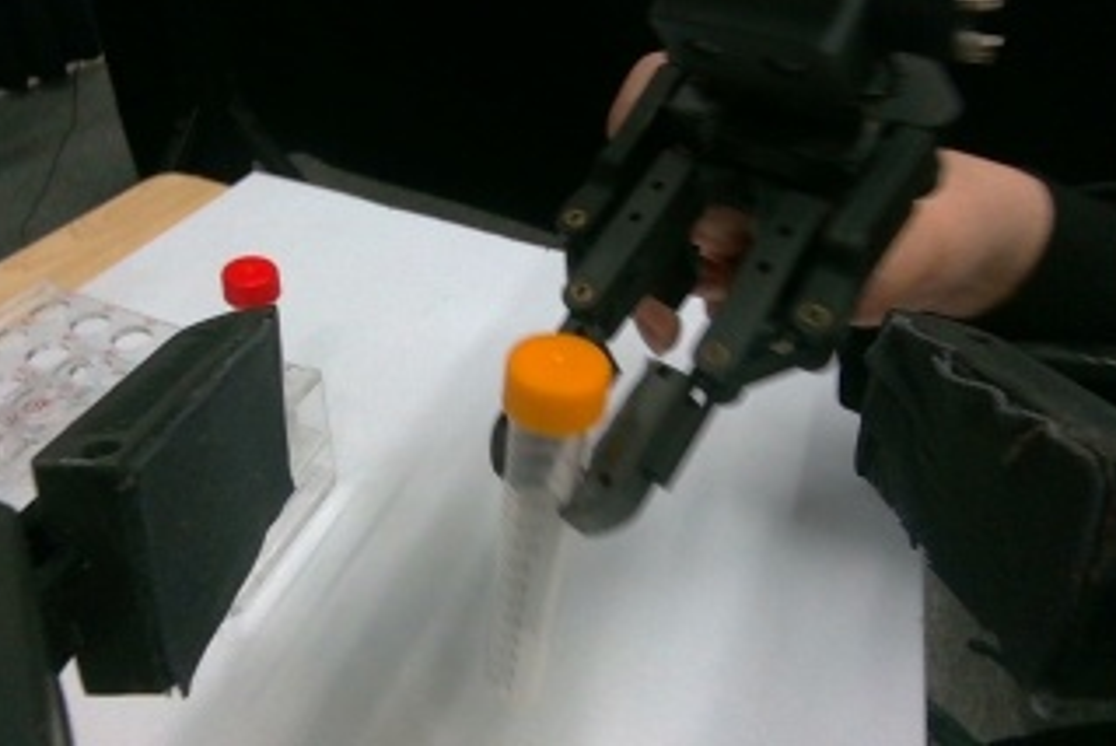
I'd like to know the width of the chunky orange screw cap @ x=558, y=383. Approximately 19mm.
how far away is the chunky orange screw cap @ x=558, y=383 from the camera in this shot Estimated at 143mm.
